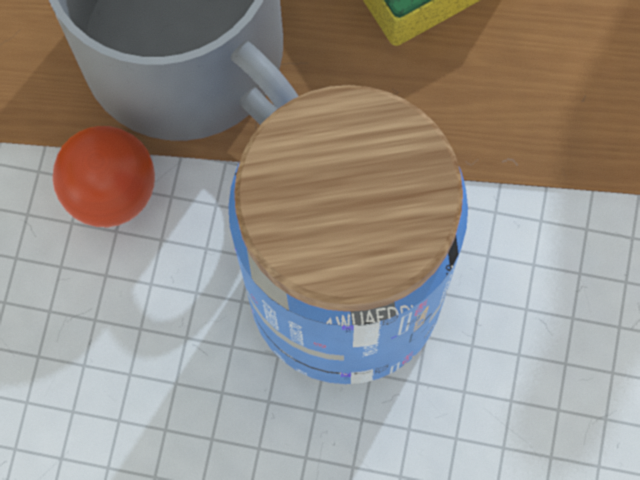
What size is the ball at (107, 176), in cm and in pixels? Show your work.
True span ≈ 4.1 cm
Opposite edges: (53, 176), (154, 176)
Span in pixels = 154 − 53 = 101 px
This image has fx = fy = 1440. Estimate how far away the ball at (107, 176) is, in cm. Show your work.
Distance = focal length × true span ÷ span in pixels = 1440 × 4.1 ÷ 101 = 58.5 cm
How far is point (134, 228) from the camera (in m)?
0.625
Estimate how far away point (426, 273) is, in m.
0.467
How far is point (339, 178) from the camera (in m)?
0.474
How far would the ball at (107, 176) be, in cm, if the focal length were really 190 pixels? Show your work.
Distance = focal length × true span ÷ span in pixels = 190 × 4.1 ÷ 101 = 7.7 cm
